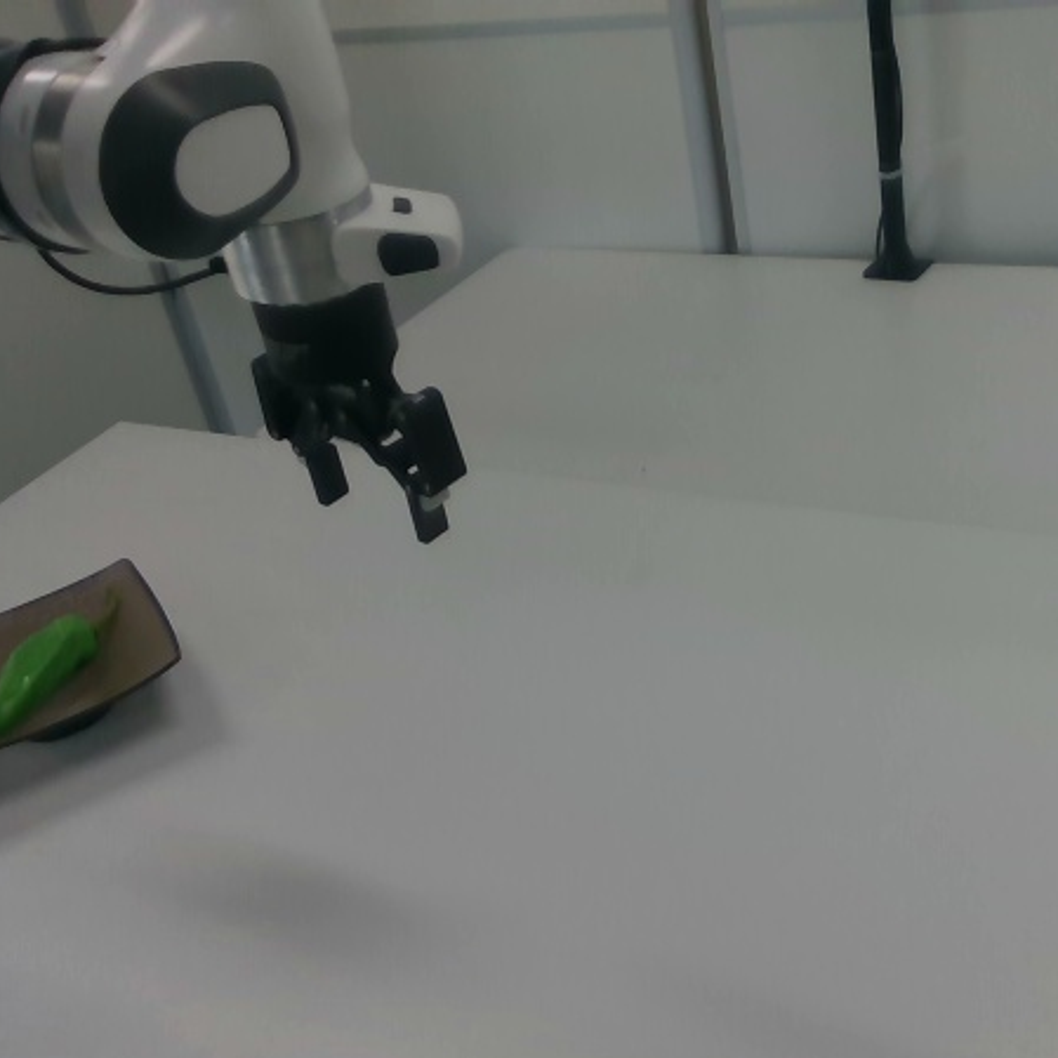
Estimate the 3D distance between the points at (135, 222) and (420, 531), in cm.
27.2
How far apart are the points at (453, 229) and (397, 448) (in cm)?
13.9
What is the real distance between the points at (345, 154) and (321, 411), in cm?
16.4
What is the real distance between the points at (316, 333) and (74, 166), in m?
0.171
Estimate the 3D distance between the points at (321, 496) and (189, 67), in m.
0.319
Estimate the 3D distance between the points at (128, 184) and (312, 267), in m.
0.131
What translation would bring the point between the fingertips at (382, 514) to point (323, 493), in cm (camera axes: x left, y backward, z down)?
4.1, -1.2, -1.4
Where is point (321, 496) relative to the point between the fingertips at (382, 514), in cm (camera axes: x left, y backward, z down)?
4.2, -1.1, -1.3
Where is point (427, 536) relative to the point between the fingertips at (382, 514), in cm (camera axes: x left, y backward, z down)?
-3.5, 3.3, 1.4
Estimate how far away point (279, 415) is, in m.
0.906
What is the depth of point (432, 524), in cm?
87.7
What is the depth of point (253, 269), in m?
0.777
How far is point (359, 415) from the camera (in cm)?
85.1
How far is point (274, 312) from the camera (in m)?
0.809
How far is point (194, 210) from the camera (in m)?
0.674
